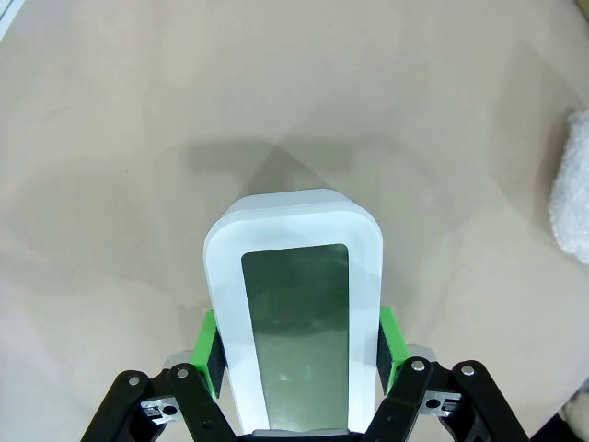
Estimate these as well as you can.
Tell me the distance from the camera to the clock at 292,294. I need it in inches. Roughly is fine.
5 inches

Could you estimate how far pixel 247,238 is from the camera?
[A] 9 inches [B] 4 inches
[B]

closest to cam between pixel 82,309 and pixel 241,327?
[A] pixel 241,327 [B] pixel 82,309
[A]

